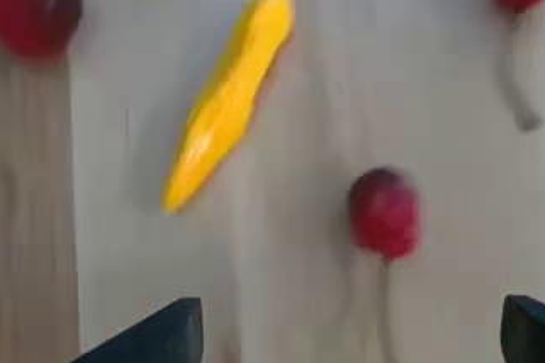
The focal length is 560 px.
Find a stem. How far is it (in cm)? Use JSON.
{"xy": [527, 119], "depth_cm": 15.5}
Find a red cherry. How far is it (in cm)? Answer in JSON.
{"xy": [384, 201], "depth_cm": 13.8}
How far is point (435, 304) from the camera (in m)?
0.151
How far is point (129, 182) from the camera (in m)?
0.152
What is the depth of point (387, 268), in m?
0.151
